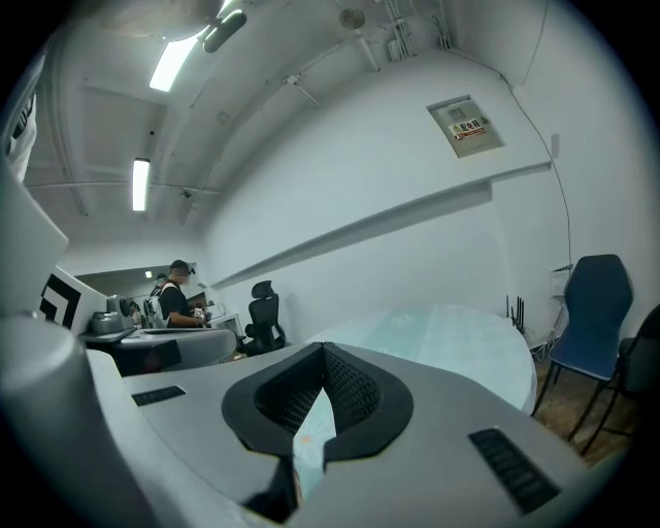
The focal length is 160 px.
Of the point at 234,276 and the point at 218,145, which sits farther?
the point at 234,276

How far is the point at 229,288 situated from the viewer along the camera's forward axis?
9.096 feet

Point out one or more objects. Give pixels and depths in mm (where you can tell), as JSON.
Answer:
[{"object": "tablecloth", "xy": [453, 339], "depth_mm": 450}, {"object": "person", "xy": [174, 300]}]

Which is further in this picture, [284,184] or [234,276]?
[234,276]

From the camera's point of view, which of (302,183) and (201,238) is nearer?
(302,183)

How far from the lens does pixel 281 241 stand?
1.71 meters

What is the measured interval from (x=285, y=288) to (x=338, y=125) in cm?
193.5

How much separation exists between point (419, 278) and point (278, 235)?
1489mm

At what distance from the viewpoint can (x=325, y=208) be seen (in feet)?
4.52

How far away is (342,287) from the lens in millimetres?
1530

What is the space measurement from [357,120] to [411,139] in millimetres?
556

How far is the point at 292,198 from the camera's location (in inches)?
61.77

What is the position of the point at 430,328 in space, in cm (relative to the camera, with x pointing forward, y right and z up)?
(59.7, 45.5, -28.9)

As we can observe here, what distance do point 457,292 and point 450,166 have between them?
94.0 cm

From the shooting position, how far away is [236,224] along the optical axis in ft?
7.15

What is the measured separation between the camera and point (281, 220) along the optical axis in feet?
5.51

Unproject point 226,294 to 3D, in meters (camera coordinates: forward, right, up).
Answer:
(2.888, -2.155, -0.636)

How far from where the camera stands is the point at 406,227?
1.18 meters
